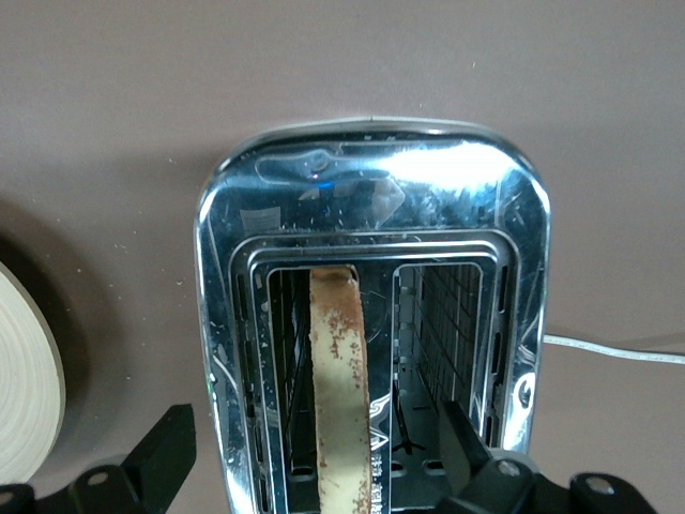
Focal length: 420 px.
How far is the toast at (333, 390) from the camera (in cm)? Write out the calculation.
Real size: about 2.0 cm
Endpoints: (313, 392), (367, 389)
Size in pixels = sqrt((367 - 313)^2 + (392 - 389)^2) = 54 px
Depth = focal length * real size / size in pixels = 420 * 2.0 / 54 = 15.6 cm
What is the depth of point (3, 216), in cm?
34.1
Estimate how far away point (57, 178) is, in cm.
33.3
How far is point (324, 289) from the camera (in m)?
0.162
